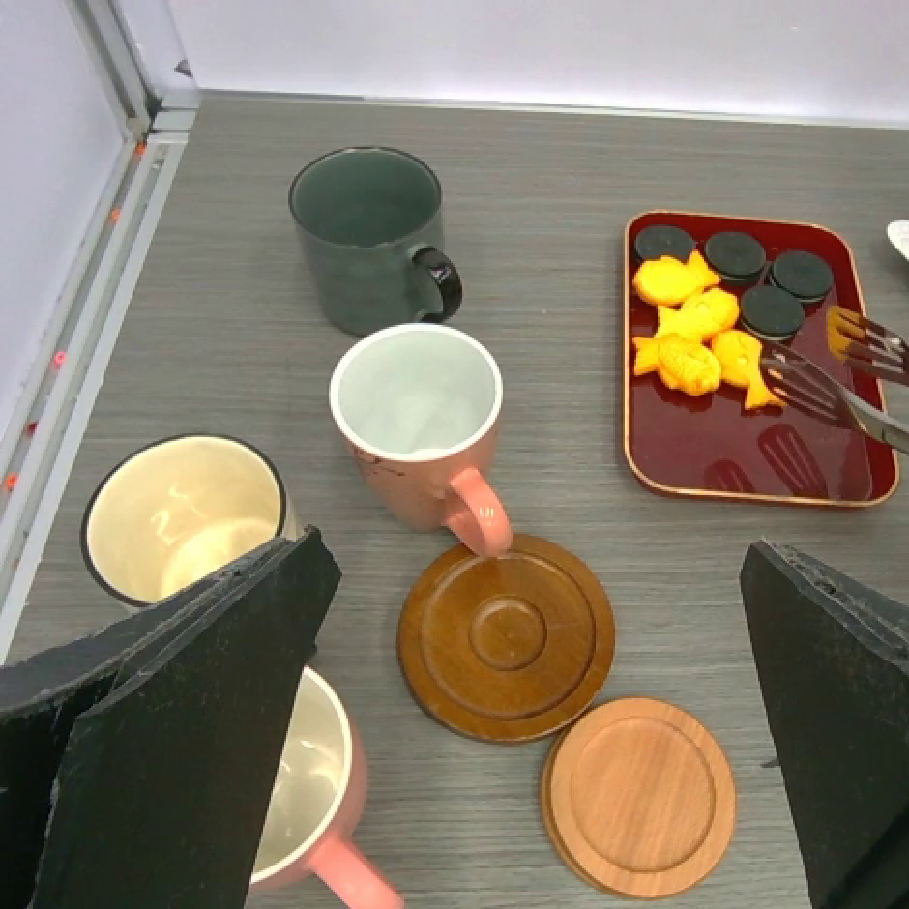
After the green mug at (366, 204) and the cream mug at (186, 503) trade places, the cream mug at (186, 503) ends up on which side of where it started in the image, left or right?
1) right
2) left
1
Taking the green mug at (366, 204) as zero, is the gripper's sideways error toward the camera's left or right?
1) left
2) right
2
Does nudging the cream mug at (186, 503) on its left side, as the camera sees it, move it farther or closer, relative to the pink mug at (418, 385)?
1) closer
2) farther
1
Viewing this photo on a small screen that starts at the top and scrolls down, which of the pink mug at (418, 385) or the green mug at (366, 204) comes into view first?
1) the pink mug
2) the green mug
2
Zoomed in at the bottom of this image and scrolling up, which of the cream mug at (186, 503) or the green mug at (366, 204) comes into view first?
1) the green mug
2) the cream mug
2
